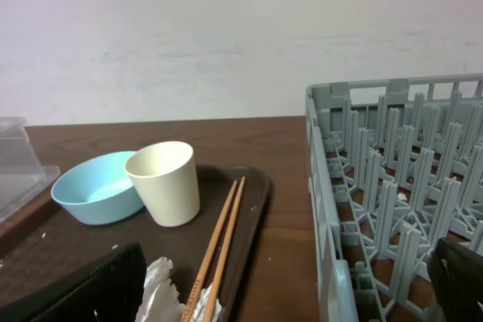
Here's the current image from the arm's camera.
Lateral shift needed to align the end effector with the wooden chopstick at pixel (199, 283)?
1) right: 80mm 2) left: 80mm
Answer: 2)
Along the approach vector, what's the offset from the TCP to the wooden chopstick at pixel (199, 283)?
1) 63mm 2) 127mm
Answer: 2)
